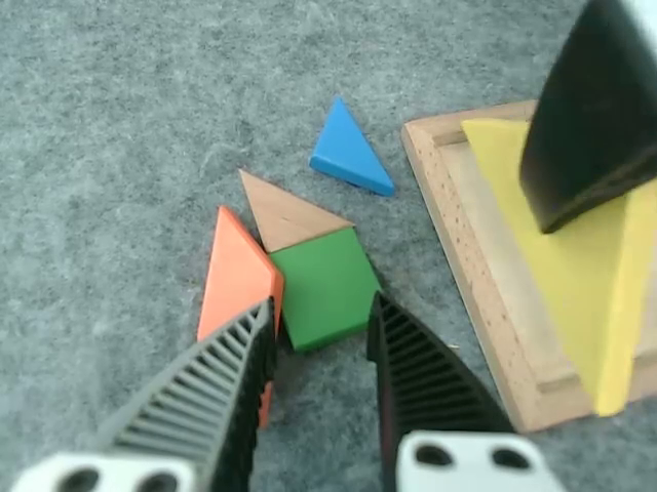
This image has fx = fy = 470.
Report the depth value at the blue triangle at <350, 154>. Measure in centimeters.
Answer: Roughly 17.2 cm.
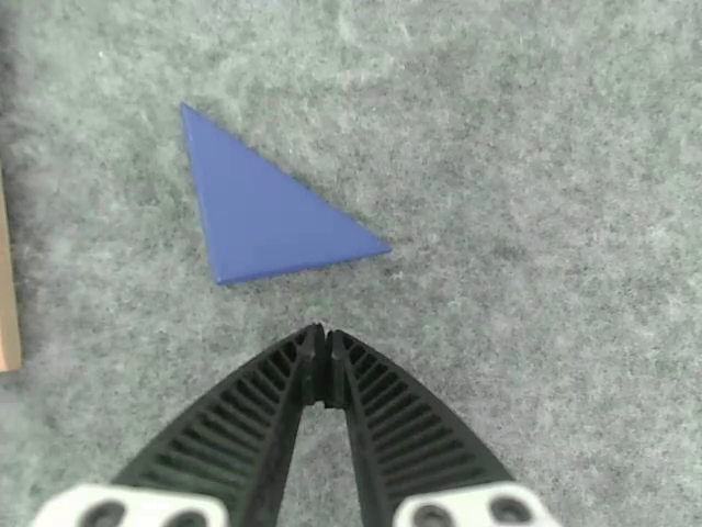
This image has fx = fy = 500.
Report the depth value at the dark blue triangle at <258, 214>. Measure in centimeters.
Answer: Roughly 12.8 cm.
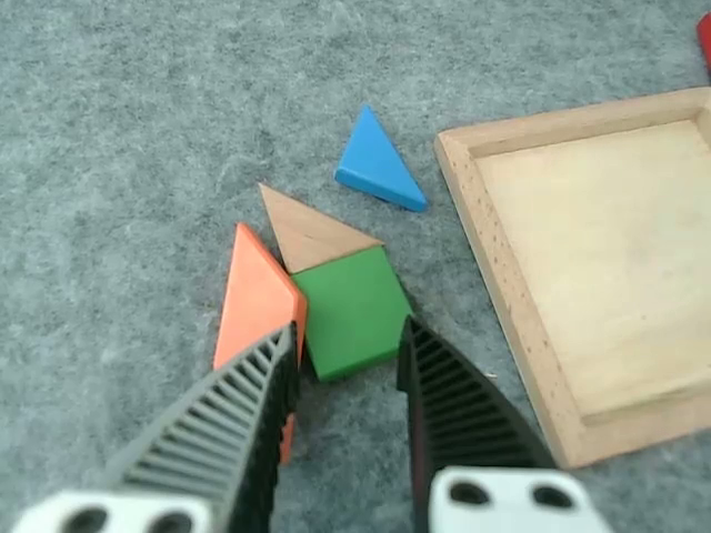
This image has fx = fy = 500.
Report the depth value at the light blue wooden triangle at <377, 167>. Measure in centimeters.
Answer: Roughly 17.2 cm.
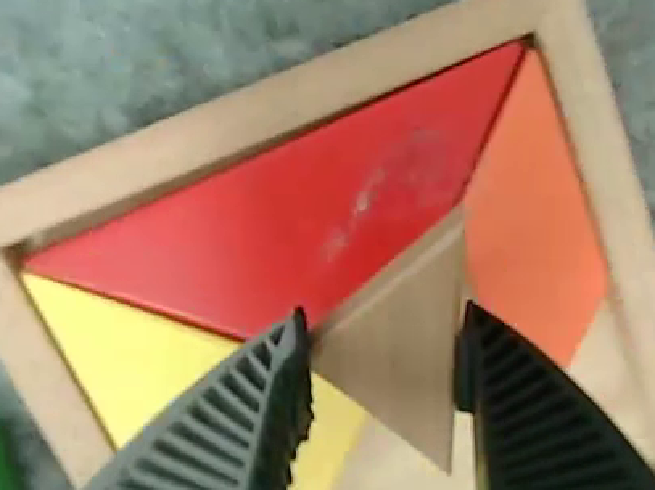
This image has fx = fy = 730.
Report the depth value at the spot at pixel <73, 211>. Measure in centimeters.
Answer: Roughly 13.4 cm.
